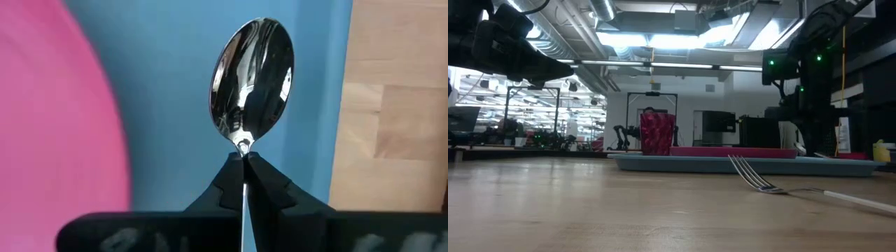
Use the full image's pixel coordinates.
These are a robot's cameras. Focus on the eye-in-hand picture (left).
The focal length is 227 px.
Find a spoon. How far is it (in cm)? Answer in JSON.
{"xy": [252, 77], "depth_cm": 9.7}
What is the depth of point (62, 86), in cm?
11.1
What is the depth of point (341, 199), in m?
0.148
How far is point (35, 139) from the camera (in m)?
0.117
